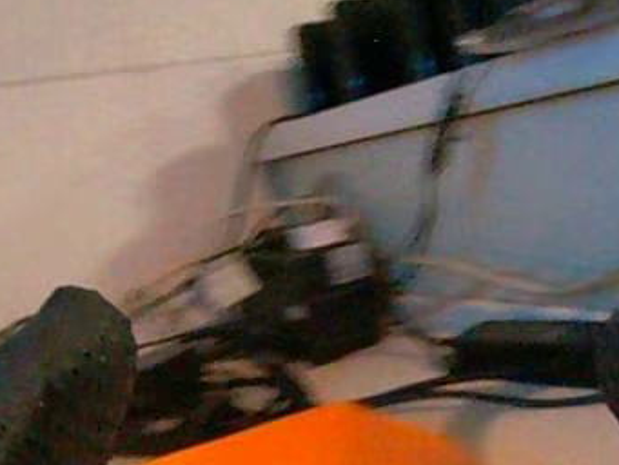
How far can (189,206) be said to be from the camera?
84.8cm

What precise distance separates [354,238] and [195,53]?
311 millimetres

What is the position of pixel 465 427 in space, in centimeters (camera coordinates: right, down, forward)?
(10.3, 12.9, 46.8)

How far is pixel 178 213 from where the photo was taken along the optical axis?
843 millimetres

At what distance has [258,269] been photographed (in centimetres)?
72.3

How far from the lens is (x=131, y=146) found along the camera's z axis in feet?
2.689

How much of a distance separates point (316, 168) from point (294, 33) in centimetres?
15.8

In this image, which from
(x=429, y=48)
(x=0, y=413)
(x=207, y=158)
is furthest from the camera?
(x=207, y=158)

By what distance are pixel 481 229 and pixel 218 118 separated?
386 mm

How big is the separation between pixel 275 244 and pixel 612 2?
1.331 feet

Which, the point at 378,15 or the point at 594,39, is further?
the point at 378,15

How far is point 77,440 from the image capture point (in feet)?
0.253

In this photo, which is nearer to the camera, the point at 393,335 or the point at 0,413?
the point at 0,413

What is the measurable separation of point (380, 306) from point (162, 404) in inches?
9.78

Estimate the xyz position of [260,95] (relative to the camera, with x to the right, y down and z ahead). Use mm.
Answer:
(-59, -165, 888)

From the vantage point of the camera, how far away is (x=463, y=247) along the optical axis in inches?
24.68

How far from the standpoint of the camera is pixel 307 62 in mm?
834

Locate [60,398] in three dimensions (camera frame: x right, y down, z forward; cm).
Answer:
(-2.6, 1.7, 7.4)

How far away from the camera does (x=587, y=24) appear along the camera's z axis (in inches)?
17.61

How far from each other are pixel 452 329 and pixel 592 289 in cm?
16.0

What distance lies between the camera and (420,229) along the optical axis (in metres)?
0.679

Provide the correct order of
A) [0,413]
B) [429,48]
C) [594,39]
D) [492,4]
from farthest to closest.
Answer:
1. [429,48]
2. [492,4]
3. [594,39]
4. [0,413]
